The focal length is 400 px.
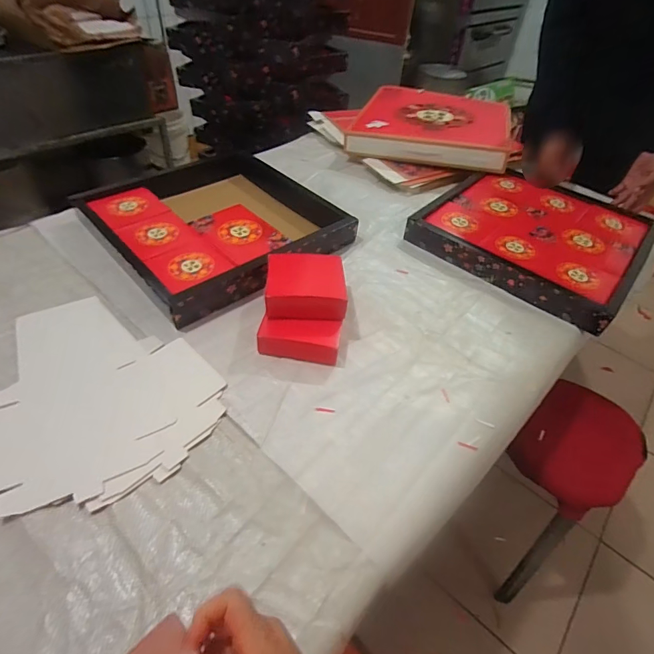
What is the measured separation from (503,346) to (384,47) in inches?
87.15

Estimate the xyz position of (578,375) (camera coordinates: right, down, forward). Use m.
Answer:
(0.970, 0.187, 1.545)

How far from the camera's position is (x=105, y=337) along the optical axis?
0.646 meters

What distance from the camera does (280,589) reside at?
427 mm

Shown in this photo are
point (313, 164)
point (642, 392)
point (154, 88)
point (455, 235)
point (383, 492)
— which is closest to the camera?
point (383, 492)

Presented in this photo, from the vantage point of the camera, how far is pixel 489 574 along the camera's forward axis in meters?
0.998

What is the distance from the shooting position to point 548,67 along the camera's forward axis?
110.4 centimetres

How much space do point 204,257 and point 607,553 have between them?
3.907 feet

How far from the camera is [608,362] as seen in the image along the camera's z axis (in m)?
1.487

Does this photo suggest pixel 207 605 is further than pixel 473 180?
No

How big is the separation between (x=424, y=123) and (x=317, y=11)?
44.0 centimetres

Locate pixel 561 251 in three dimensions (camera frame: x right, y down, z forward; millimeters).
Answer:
(486, -156, 829)

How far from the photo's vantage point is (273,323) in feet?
2.094

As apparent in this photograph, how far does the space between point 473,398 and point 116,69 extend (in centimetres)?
176.3

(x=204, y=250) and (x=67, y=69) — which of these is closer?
(x=204, y=250)

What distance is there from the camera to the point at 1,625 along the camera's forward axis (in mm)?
398

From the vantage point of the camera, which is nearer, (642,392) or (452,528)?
(452,528)

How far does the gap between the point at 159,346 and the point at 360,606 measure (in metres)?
0.459

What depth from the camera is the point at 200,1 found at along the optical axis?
108.5 centimetres

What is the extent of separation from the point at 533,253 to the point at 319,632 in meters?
0.750

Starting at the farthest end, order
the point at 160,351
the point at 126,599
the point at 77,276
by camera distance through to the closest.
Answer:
the point at 77,276 → the point at 160,351 → the point at 126,599

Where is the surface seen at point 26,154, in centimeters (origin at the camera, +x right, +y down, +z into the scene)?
(-115.1, -66.2, 153.1)

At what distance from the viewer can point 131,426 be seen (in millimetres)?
546
